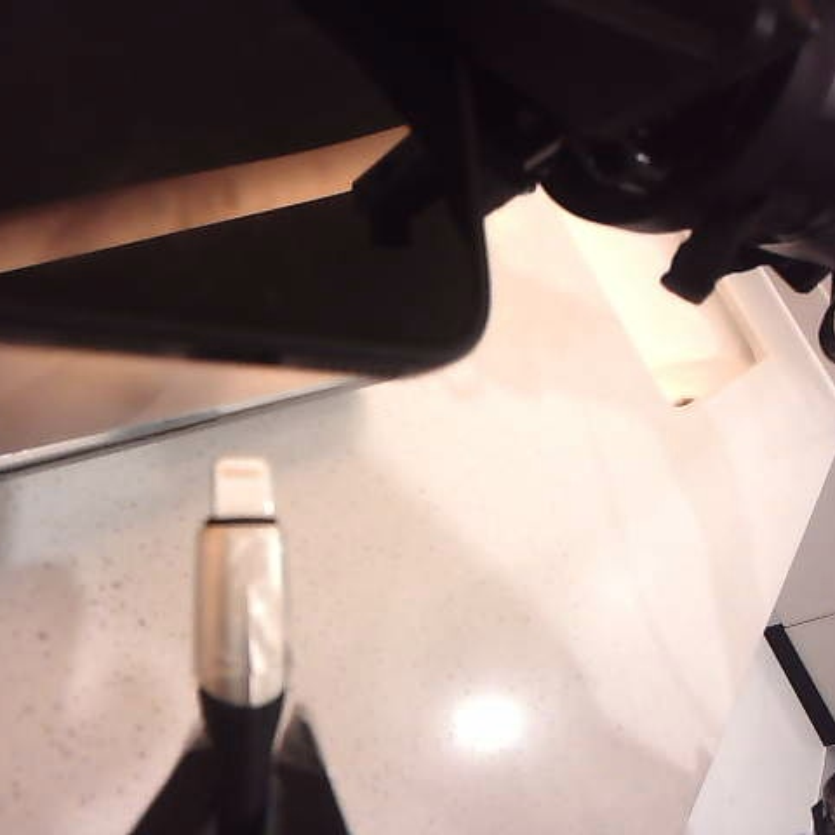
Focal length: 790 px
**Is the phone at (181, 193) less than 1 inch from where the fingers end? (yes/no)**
no

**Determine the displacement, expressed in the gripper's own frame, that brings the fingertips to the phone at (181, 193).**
left: 9 mm; up: 57 mm; forward: 32 mm

